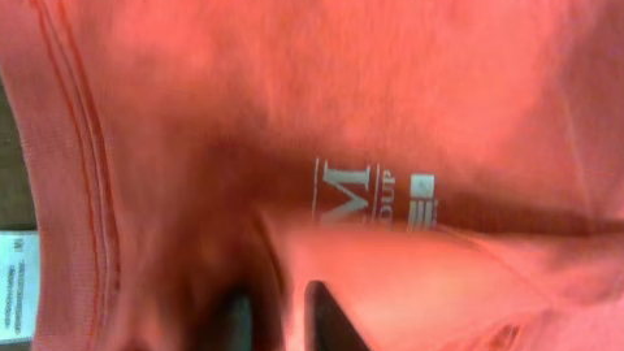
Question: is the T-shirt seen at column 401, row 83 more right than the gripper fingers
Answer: yep

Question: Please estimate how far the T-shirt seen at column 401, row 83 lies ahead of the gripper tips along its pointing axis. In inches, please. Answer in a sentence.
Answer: For the fingertips to be even with the T-shirt seen at column 401, row 83, the arm must advance 3.7 in.

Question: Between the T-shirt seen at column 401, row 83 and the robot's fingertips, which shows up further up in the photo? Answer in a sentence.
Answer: The T-shirt seen at column 401, row 83 is further up in the photo.

